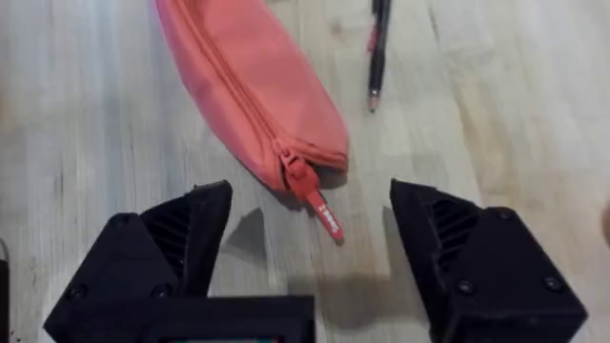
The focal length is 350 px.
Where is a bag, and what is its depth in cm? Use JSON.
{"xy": [254, 89], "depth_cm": 22.5}
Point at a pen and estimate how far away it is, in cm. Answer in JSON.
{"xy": [382, 37], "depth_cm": 29.6}
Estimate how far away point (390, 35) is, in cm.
30.3
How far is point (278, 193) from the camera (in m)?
0.28
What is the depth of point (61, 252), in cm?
28.2
